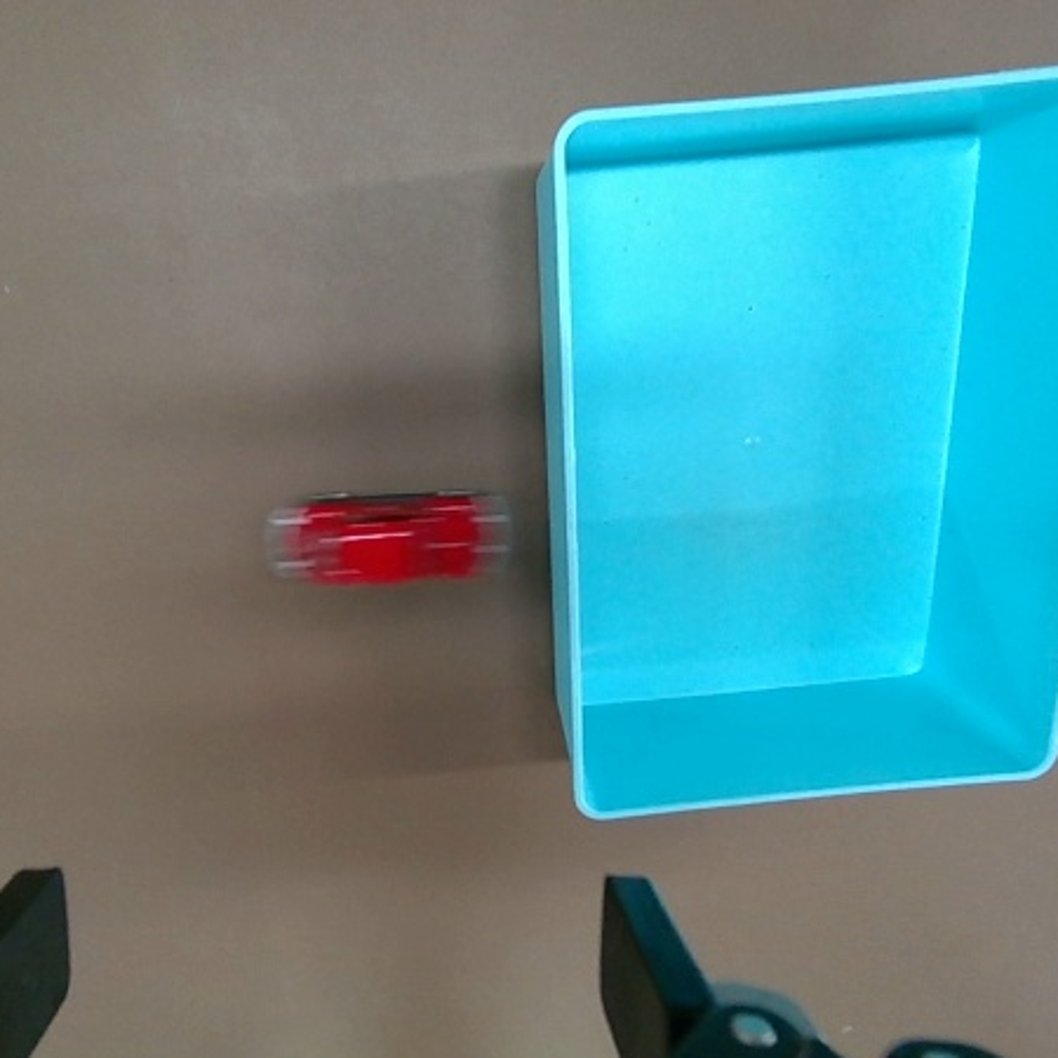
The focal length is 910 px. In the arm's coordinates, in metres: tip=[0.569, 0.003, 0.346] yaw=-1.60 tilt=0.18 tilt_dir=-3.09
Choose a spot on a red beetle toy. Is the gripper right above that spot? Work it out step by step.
Red beetle toy: at (386, 539)
Spot straight below the gripper: (367, 492)
Offset right in the picture ≈ 0.011 m
Offset up in the picture ≈ -0.018 m
Picture right, in the arm's axes = (cos(yaw), sin(yaw)) = (cos(-1.60), sin(-1.60)) = (-0.029, -1.000)
Picture up, in the arm's axes = (-sin(yaw), cos(yaw)) = (1.000, -0.029)
Move = offset right × picture right + offset up × picture up = 0.011 × (-0.029, -1.000) + (-0.018) × (1.000, -0.029) = (-0.018, -0.010) m
Goal = tip + move = (0.569, 0.003) + (-0.018, -0.010) = (0.551, -0.007) m
Distance to move = √((-0.018)² + (-0.010)²) = 0.021 m
Lined up (within 0.02 m)? 0.021 ≥ 0.02, so no
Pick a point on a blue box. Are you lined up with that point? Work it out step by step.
Blue box: at (558, 471)
Spot straight below the gripper: (367, 492)
Offset right in the picture ≈ 0.093 m
Offset up in the picture ≈ 0.021 m
Picture right, in the arm's axes = (cos(yaw), sin(yaw)) = (cos(-1.60), sin(-1.60)) = (-0.029, -1.000)
Picture up, in the arm's axes = (-sin(yaw), cos(yaw)) = (1.000, -0.029)
Move = offset right × picture right + offset up × picture up = 0.093 × (-0.029, -1.000) + 0.021 × (1.000, -0.029) = (0.018, -0.094) m
Goal = tip + move = (0.569, 0.003) + (0.018, -0.094) = (0.587, -0.091) m
Distance to move = √(0.018² + (-0.094)²) = 0.096 m
Lined up (within 0.02 m)? 0.096 ≥ 0.02, so no
